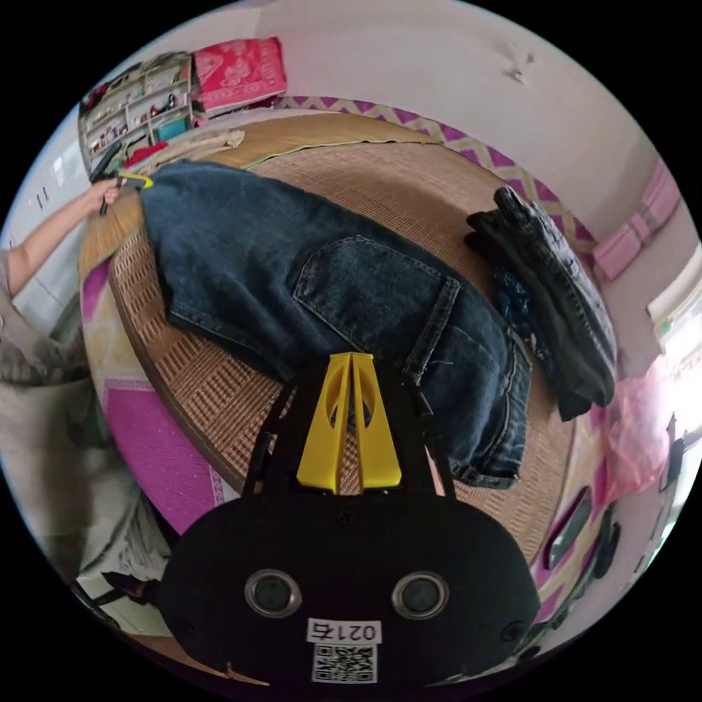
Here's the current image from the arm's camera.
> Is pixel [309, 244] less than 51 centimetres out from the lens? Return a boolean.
true
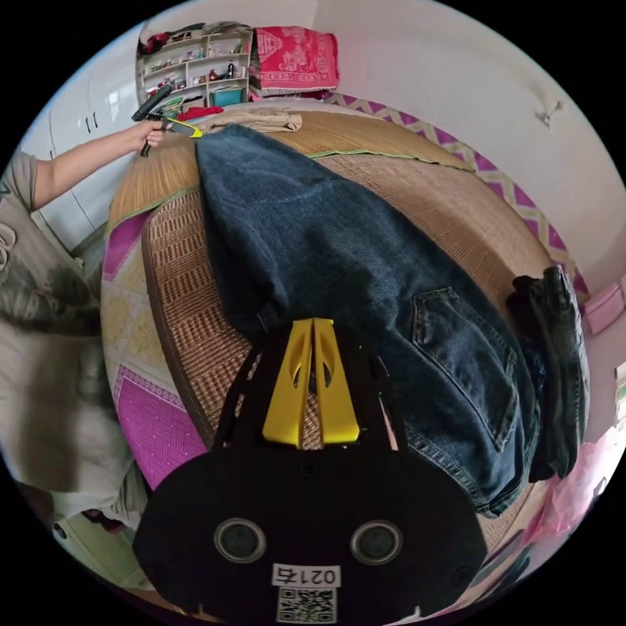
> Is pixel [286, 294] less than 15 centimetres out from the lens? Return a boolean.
false
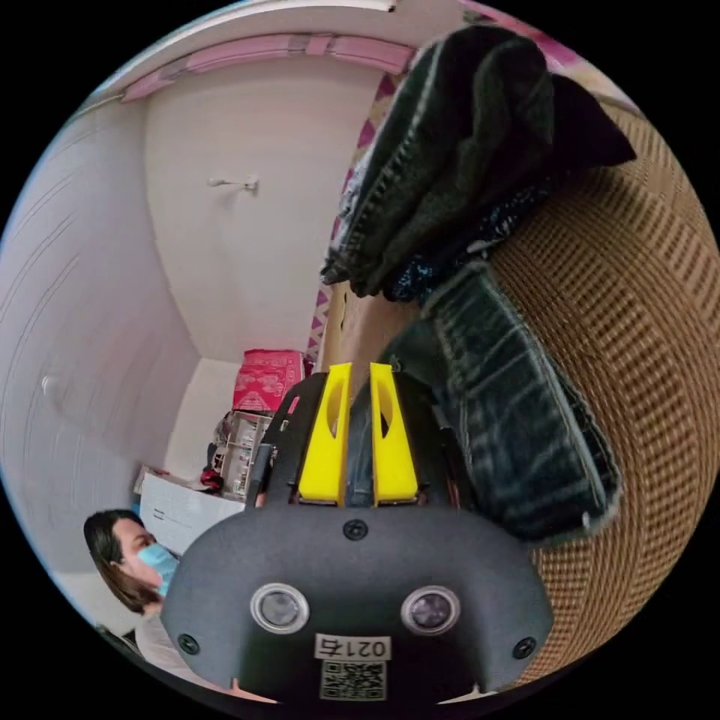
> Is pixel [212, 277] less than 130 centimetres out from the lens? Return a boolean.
false
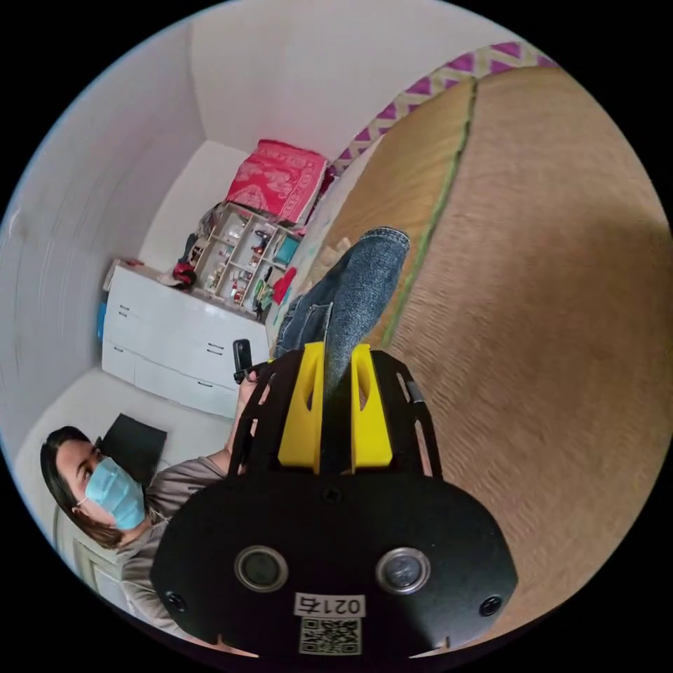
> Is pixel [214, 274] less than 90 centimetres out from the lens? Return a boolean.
false
